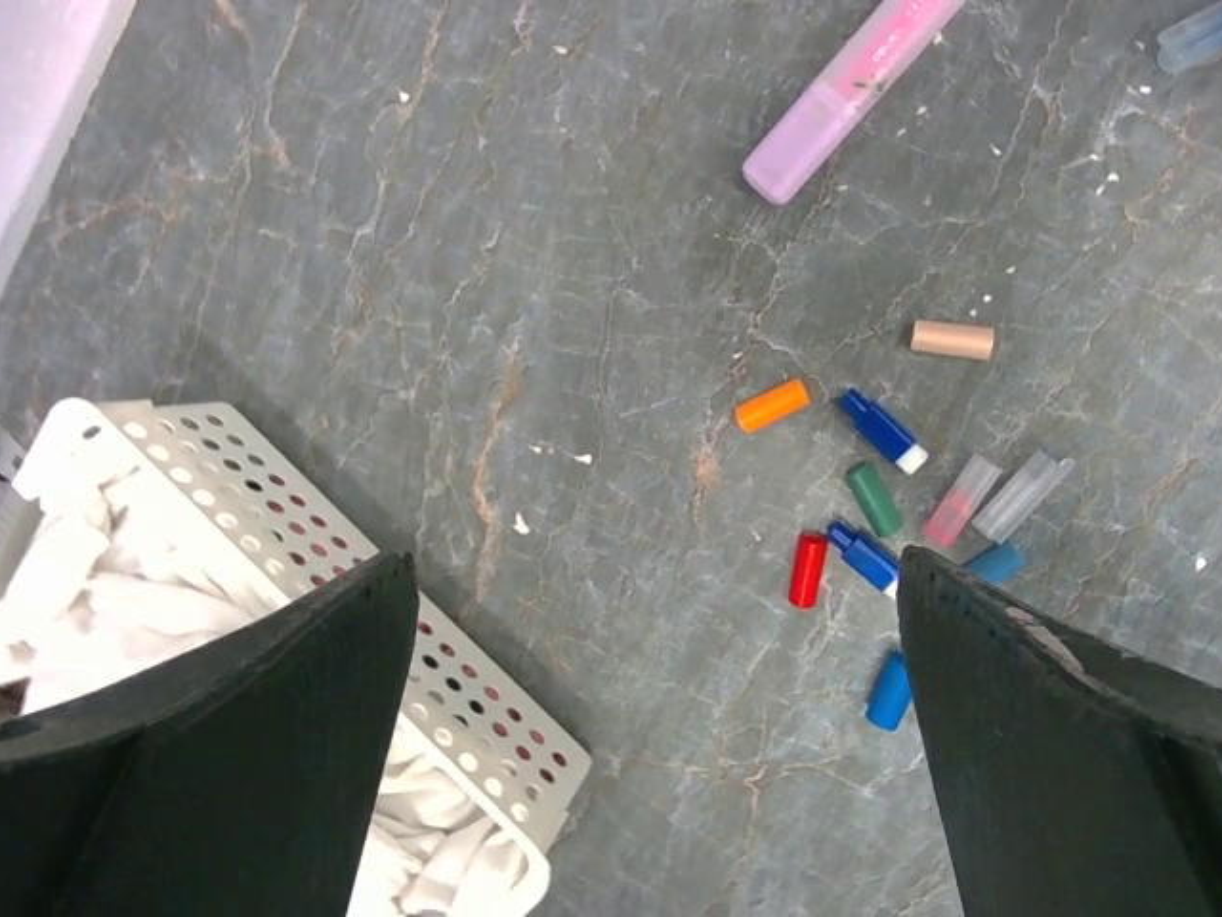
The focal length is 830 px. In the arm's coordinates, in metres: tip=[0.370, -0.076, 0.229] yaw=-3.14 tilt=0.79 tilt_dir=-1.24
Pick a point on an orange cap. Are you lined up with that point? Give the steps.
Orange cap: pixel (783, 400)
Spot straight below the gripper: (813, 436)
Gap right in the image ≈ -0.012 m
Gap up in the image ≈ 0.015 m
Image right, in the arm's axes = (cos(yaw), sin(yaw)) = (cos(-3.14), sin(-3.14)) = (-1.000, -0.002)
Image up, in the arm's axes = (-sin(yaw), cos(yaw)) = (0.002, -1.000)
Move = gap right · image right + gap up · image up = -0.012 · (-1.000, -0.002) + 0.015 · (0.002, -1.000) = (0.012, -0.015) m
Target = tip + move = (0.370, -0.076) + (0.012, -0.015) = (0.382, -0.091) m
Distance to move = √(0.012² + (-0.015)²) = 0.019 m
Lined up (within 0.02 m)? 0.019 < 0.02, so yes
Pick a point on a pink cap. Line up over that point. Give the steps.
Pink cap: pixel (810, 132)
Spot straight below the gripper: (813, 436)
Gap right in the image ≈ -0.001 m
Gap up in the image ≈ 0.119 m
Image right, in the arm's axes = (cos(yaw), sin(yaw)) = (cos(-3.14), sin(-3.14)) = (-1.000, -0.002)
Image up, in the arm's axes = (-sin(yaw), cos(yaw)) = (0.002, -1.000)
Move = gap right · image right + gap up · image up = -0.001 · (-1.000, -0.002) + 0.119 · (0.002, -1.000) = (0.001, -0.119) m
Target = tip + move = (0.370, -0.076) + (0.001, -0.119) = (0.371, -0.195) m
Distance to move = √(0.001² + (-0.119)²) = 0.119 m
Lined up already (within 0.02 m)? 0.119 ≥ 0.02, so no
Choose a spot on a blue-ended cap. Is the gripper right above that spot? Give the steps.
Blue-ended cap: pixel (879, 715)
Spot straight below the gripper: (813, 436)
Gap right in the image ≈ 0.032 m
Gap up in the image ≈ -0.118 m
Image right, in the arm's axes = (cos(yaw), sin(yaw)) = (cos(-3.14), sin(-3.14)) = (-1.000, -0.002)
Image up, in the arm's axes = (-sin(yaw), cos(yaw)) = (0.002, -1.000)
Move = gap right · image right + gap up · image up = 0.032 · (-1.000, -0.002) + (-0.118) · (0.002, -1.000) = (-0.032, 0.118) m
Target = tip + move = (0.370, -0.076) + (-0.032, 0.118) = (0.338, 0.042) m
Distance to move = √((-0.032)² + 0.118²) = 0.122 m
Lined up (within 0.02 m)? 0.122 ≥ 0.02, so no
